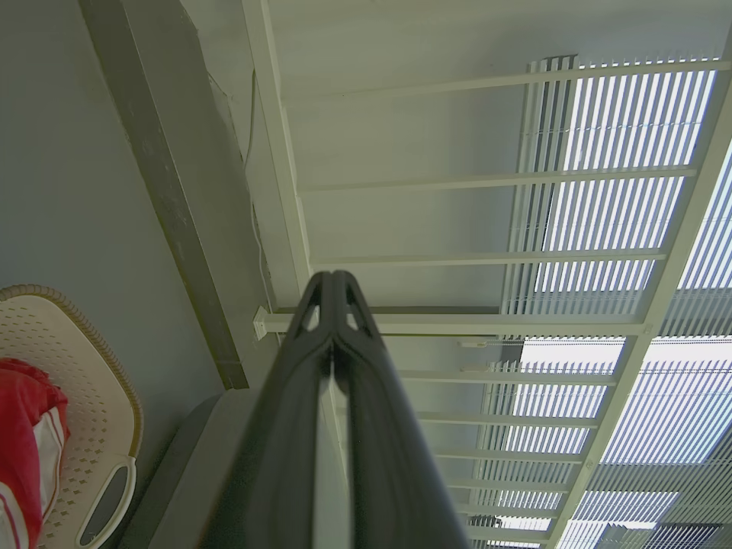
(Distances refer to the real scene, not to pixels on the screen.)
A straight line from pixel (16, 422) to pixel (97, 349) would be 4.1 inches long.
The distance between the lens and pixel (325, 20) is 29.4 inches.
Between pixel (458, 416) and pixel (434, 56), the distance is 40.6 inches.
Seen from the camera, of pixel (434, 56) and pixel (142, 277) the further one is pixel (434, 56).
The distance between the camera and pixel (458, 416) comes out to 49.0 inches.
